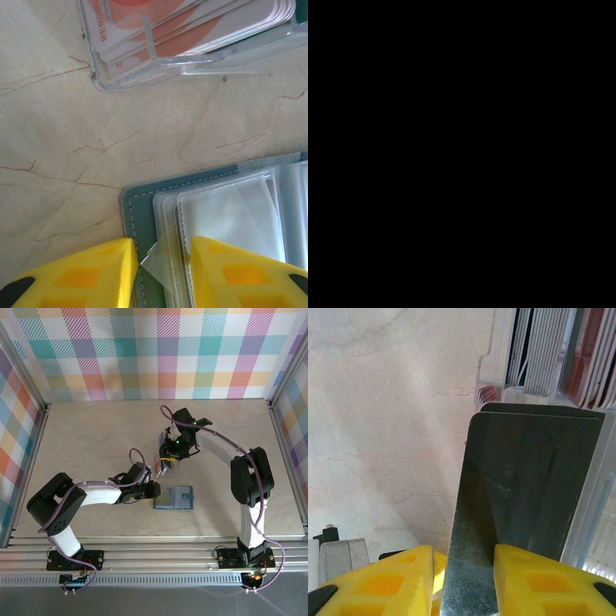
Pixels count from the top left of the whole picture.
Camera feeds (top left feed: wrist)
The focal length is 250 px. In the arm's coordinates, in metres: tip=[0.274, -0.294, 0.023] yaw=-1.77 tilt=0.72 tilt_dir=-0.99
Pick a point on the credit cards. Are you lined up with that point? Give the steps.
Credit cards: at (200, 19)
Where the gripper would land, going straight down: (158, 249)
Offset right in the picture ≈ -0.007 m (as if seen from straight overhead; perspective puts the point's pixel right of the landing spot)
Offset up in the picture ≈ 0.069 m
Picture right, in the arm's axes = (cos(yaw), sin(yaw)) = (cos(-1.77), sin(-1.77)) = (-0.198, -0.980)
Picture up, in the arm's axes = (-sin(yaw), cos(yaw)) = (0.980, -0.198)
Move = offset right * picture right + offset up * picture up = -0.007 * (-0.198, -0.980) + 0.069 * (0.980, -0.198) = (0.069, -0.007) m
Target = tip + move = (0.274, -0.294) + (0.069, -0.007) = (0.343, -0.301) m
Distance to move = sqrt(0.069^2 + (-0.007)^2) = 0.069 m
Lined up (within 0.02 m)? 0.069 >= 0.02, so no
